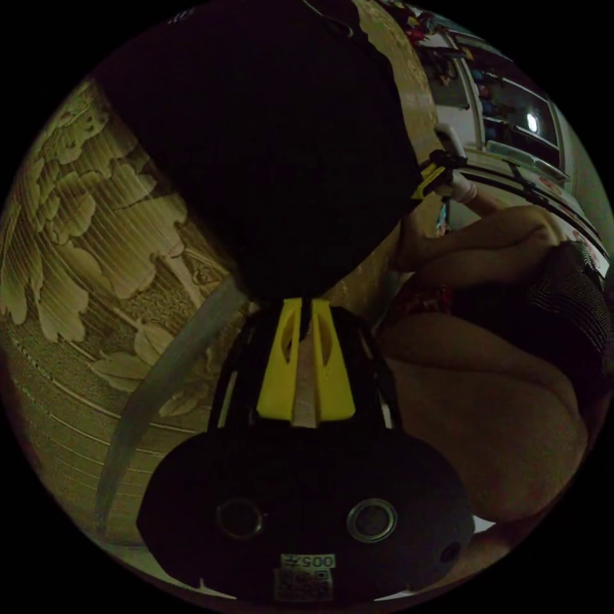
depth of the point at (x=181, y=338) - 16 cm
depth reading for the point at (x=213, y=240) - 15 cm
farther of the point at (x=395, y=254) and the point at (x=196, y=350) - The point at (x=395, y=254)
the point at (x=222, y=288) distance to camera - 18 cm
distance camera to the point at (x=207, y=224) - 14 cm
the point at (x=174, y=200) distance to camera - 11 cm
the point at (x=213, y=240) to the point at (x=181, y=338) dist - 11 cm
